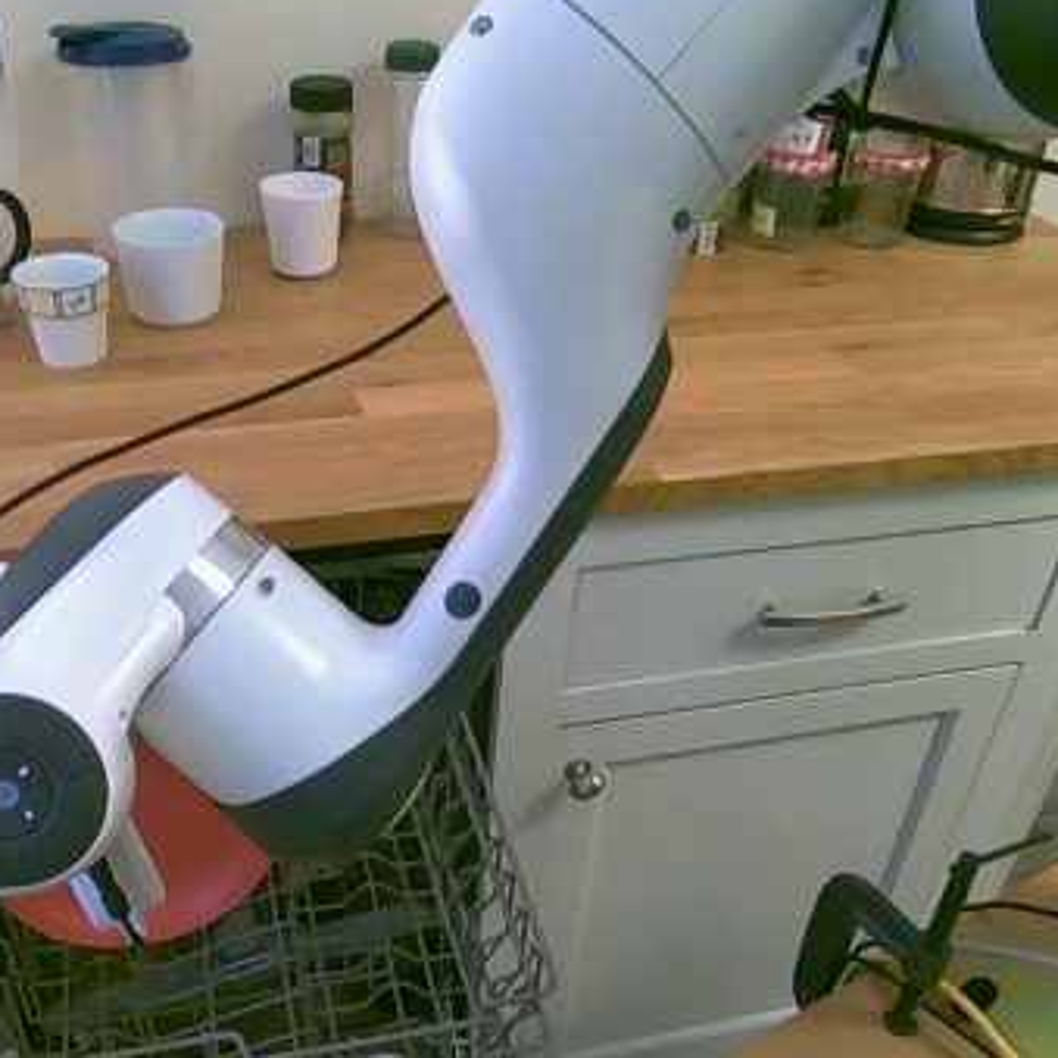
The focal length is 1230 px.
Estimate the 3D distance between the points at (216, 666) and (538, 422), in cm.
15.0
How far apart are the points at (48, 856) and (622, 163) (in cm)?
29.6
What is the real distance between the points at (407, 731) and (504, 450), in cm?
11.4
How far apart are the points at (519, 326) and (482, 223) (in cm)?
3.5
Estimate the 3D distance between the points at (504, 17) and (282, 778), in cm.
27.4
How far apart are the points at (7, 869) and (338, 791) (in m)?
0.125
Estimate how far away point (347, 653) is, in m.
0.488
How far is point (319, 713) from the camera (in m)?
0.473
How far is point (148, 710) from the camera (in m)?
0.477
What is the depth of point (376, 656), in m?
0.489
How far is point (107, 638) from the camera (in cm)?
44.5
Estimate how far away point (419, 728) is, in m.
0.477
